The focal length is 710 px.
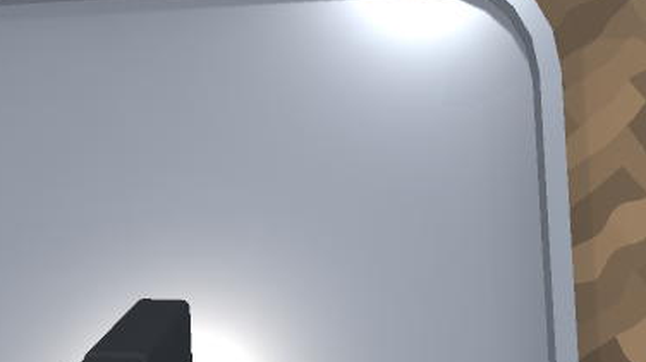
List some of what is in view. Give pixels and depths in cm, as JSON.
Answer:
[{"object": "tray", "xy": [220, 184], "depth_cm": 23.1}]

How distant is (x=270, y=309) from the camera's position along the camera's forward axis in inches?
9.02

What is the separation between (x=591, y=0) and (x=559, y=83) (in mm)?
36

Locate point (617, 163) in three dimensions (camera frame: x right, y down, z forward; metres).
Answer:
(0.092, -0.005, 0.215)

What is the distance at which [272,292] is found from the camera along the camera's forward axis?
9.02 inches

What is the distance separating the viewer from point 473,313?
0.720ft

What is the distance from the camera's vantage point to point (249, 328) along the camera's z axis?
230 mm

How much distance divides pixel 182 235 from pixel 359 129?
0.066 m

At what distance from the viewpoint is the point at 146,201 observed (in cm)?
23.5

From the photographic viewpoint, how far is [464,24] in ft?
0.716

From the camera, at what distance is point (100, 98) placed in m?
0.237

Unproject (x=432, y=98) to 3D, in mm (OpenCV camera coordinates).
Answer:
(34, -26, 220)

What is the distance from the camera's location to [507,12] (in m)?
0.212
